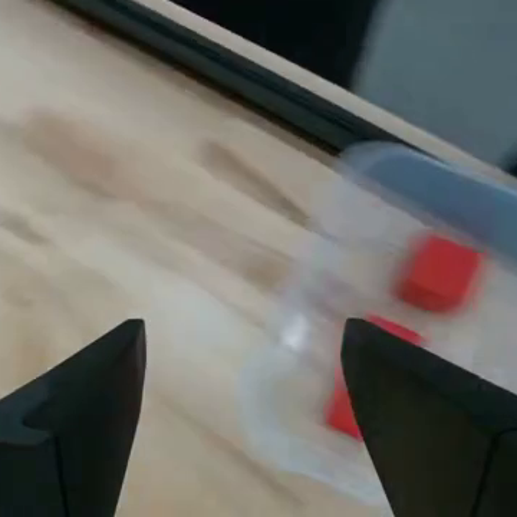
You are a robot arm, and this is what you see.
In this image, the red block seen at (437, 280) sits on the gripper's right.
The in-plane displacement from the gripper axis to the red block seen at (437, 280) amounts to 10.8 centimetres right and 3.7 centimetres down.
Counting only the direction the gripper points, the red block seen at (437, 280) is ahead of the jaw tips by 12.2 centimetres.
